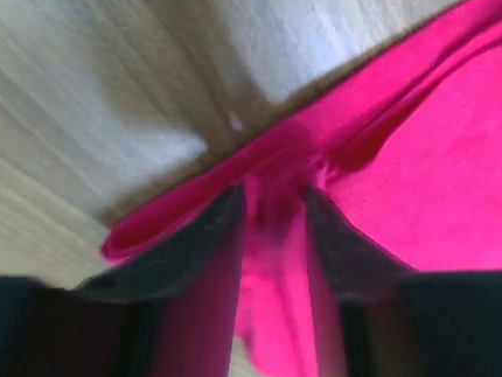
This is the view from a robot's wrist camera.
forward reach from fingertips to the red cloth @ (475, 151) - 0.029 meters.
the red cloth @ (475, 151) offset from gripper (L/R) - Right: 0.078 meters.
